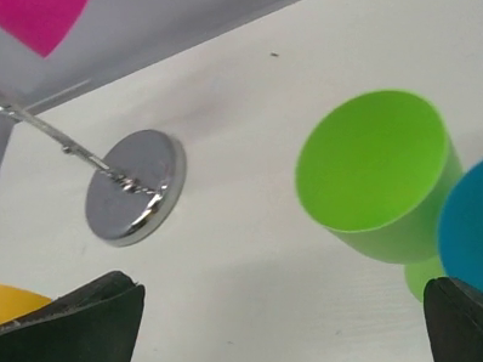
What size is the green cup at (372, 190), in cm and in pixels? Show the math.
Real span: about 8.6 cm
Opposite edges: (354, 248), (404, 92)
Apparent span = sqrt((404 - 354)^2 + (248 - 92)^2) = 164 px
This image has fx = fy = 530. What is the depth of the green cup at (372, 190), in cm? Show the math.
Depth = focal length * real span / apparent span = 530 * 8.6 / 164 = 27.8 cm
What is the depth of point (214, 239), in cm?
53.2
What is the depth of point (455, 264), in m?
0.231
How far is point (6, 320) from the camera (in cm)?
29.0
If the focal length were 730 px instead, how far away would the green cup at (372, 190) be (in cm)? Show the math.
Depth = focal length * real span / apparent span = 730 * 8.6 / 164 = 38.3 cm
